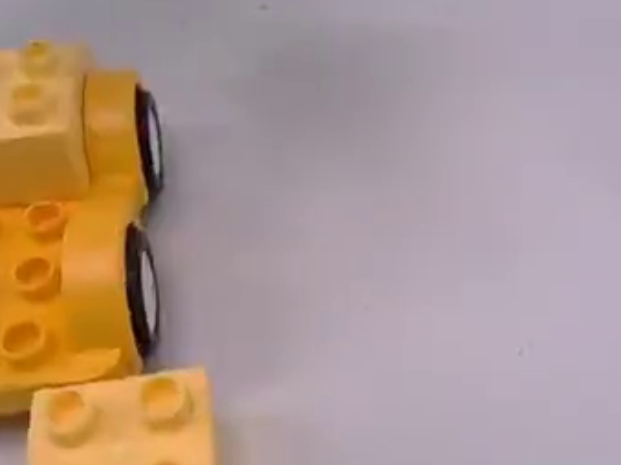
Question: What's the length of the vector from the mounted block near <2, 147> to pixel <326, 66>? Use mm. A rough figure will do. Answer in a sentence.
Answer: The segment joining the mounted block near <2, 147> and pixel <326, 66> has a length of 113 mm.

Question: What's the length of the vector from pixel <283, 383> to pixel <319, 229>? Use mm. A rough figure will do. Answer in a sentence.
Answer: The segment joining pixel <283, 383> and pixel <319, 229> has a length of 46 mm.

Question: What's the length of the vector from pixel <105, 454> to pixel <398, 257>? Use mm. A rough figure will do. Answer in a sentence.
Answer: The segment joining pixel <105, 454> and pixel <398, 257> has a length of 86 mm.

